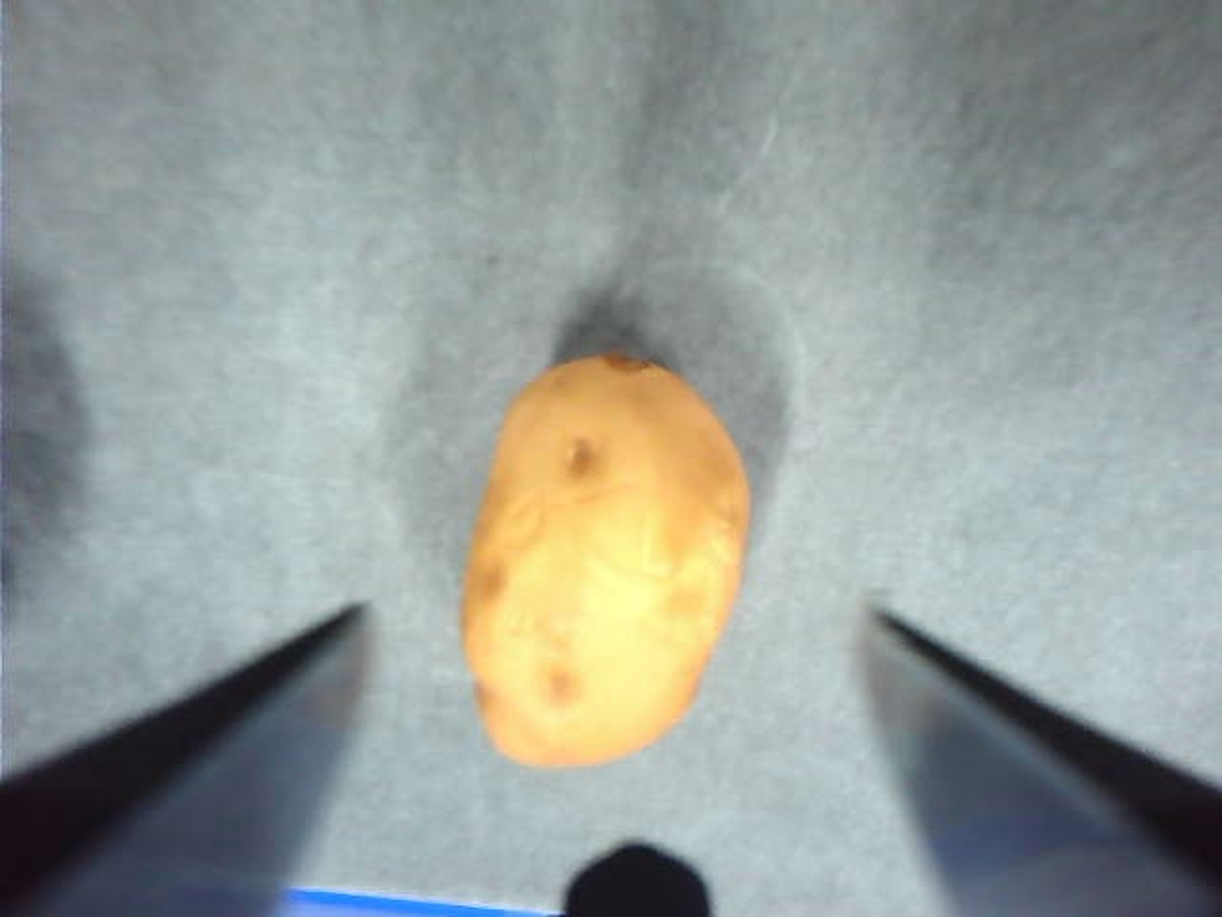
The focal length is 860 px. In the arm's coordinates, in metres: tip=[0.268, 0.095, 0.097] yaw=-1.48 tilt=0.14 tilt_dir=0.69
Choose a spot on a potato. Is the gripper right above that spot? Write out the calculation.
Potato: at (604, 568)
Spot straight below the gripper: (638, 547)
Gap right in the image ≈ -0.006 m
Gap up in the image ≈ -0.003 m
Image right, in the arm's axes = (cos(yaw), sin(yaw)) = (cos(-1.48), sin(-1.48)) = (0.091, -0.996)
Image up, in the arm's axes = (-sin(yaw), cos(yaw)) = (0.996, 0.091)
Move = gap right × image right + gap up × image up = -0.006 × (0.091, -0.996) + (-0.003) × (0.996, 0.091) = (-0.004, 0.006) m
New position = tip + move = (0.268, 0.095) + (-0.004, 0.006) = (0.264, 0.101) m
Distance to move = √((-0.004)² + 0.006²) = 0.007 m
Lined up (within 0.02 m)? 0.007 < 0.02, so yes
